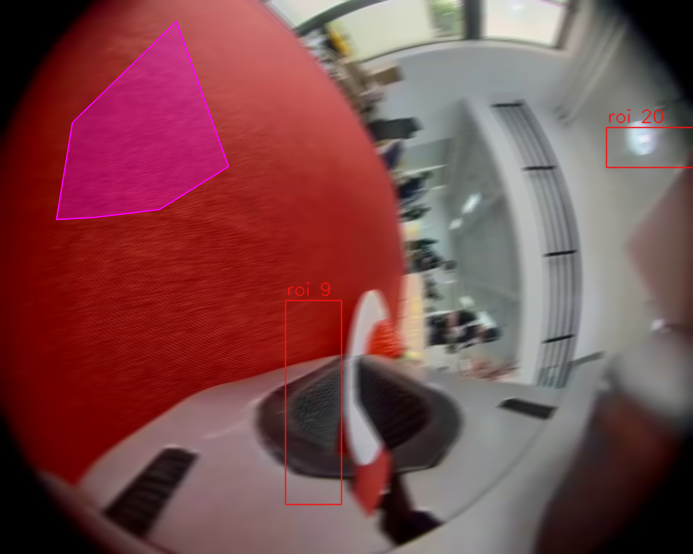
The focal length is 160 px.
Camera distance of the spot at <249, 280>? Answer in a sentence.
The spot at <249, 280> has a depth from the camera of 0.06 metres.
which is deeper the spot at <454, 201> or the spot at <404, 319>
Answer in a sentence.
Ranking the spot at <454, 201> and the spot at <404, 319> by depth, the farther comes out as the spot at <454, 201>.
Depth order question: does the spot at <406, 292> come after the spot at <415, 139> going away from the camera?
no
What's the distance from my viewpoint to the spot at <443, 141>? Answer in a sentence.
Seen from the camera, the spot at <443, 141> lies at a depth of 2.96 metres.
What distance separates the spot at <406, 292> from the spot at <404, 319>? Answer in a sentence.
The segment joining the spot at <406, 292> and the spot at <404, 319> has a length of 0.08 metres.
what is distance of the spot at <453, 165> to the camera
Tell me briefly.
The spot at <453, 165> sits 3.92 metres from the camera.
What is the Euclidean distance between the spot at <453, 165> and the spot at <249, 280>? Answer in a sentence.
A straight line from the spot at <453, 165> to the spot at <249, 280> would be 6.02 metres long.
